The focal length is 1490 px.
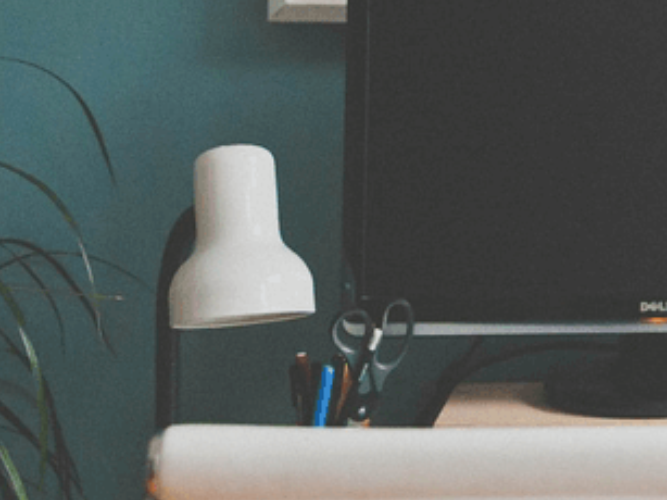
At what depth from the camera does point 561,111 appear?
1.40 metres

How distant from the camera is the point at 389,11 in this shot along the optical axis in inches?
56.7

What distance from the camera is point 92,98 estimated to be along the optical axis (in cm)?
174

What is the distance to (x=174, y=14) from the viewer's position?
1.72 m

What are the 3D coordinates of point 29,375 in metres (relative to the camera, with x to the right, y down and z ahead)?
(-0.31, 0.13, 1.77)

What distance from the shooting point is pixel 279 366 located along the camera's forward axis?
5.58ft

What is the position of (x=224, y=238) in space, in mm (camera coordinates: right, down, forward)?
(-82, -11, 1328)

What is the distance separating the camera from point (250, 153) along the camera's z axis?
1341mm

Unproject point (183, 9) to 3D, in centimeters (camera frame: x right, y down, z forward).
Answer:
(-15, -26, 172)

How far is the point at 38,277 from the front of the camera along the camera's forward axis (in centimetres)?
173

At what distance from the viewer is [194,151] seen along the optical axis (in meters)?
1.72

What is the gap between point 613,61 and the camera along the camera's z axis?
4.57ft
